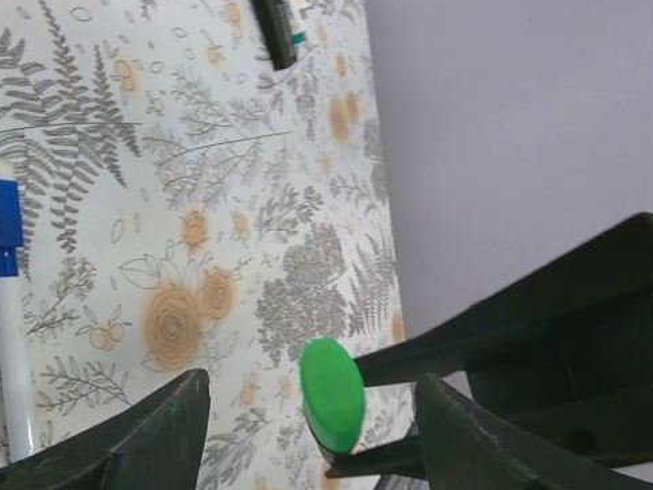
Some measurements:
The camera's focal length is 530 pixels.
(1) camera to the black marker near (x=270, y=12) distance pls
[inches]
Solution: 13.6 inches
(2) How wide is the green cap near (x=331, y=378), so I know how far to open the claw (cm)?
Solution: 1.7 centimetres
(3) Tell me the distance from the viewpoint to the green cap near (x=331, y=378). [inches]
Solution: 5.5 inches
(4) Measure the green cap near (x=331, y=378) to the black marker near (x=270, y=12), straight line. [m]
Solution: 0.302 metres
